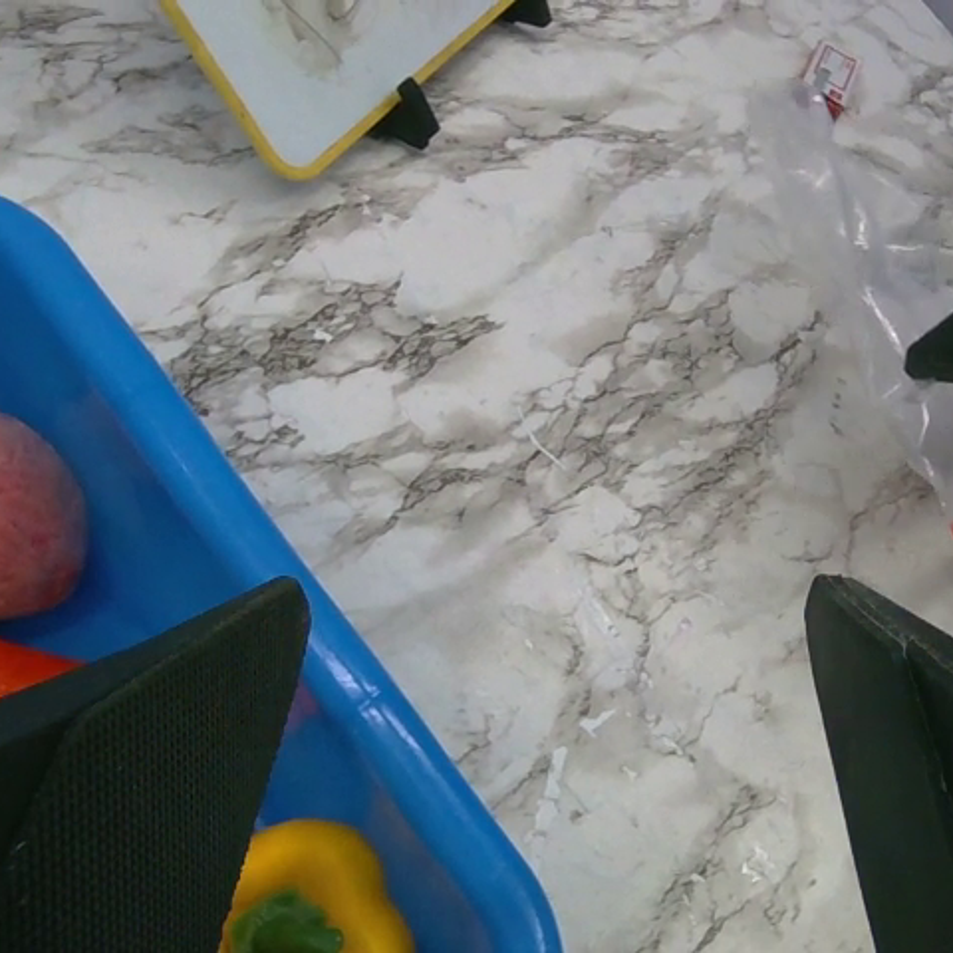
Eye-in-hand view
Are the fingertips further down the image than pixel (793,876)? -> No.
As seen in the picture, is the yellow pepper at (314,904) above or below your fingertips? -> The yellow pepper at (314,904) appears below the fingertips in the picture.
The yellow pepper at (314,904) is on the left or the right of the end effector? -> For the yellow pepper at (314,904), it's left.
